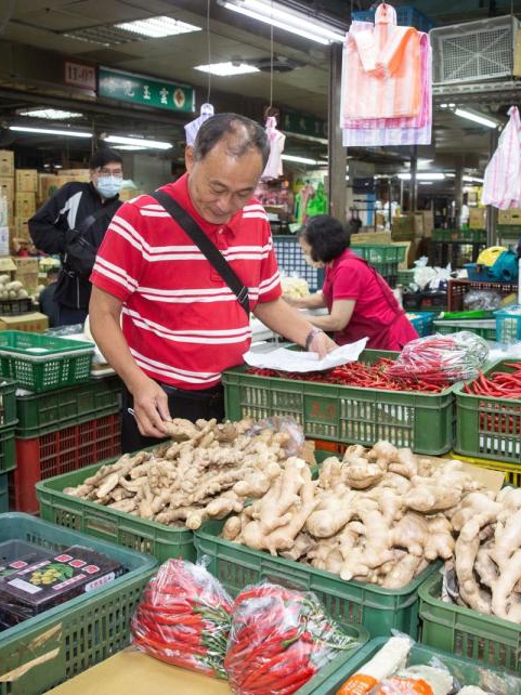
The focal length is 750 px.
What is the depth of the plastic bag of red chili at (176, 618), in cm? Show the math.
Edges: (137, 605), (229, 632)
True size ~ 23.5 cm
Apparent size = sqrt((229 - 137)**2 + (632 - 605)**2) = 96 px
Distance = focal length * true size / apparent size = 750 * 23.5 / 96 = 183.6 cm
